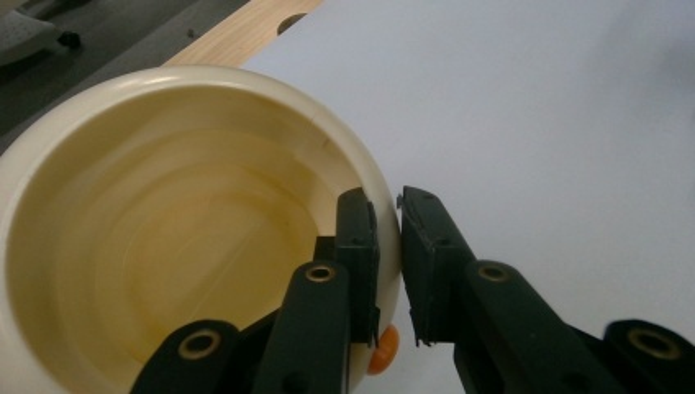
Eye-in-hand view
How much extra depth does point x=190, y=119 have over point x=423, y=232? Answer in a sentence. Answer: The depth gap between point x=423, y=232 and the farther point x=190, y=119 is 3.7 centimetres.
Compute the depth of point x=358, y=87 in camera coordinates. Answer in a sentence. Answer: The distance from the camera to point x=358, y=87 is 30.2 centimetres.
Which sits in front relative to the camera, point x=117, y=148 or point x=110, y=17? Answer in a sentence. Answer: In the depth comparison of point x=117, y=148 and point x=110, y=17, the closer one is point x=117, y=148.
Point x=358, y=87 from point x=454, y=311, distance? Answer in a sentence. Answer: The Euclidean distance from point x=358, y=87 to point x=454, y=311 measures 25.4 centimetres.
How far is point x=454, y=311 from me, looking through this camera? Answer in a sentence. Answer: The range from the camera to point x=454, y=311 is 7.7 centimetres.
Along the viewing direction, how far away is point x=41, y=348? Answer in a sentence. Answer: Measured from the camera, point x=41, y=348 is 8.8 centimetres away.
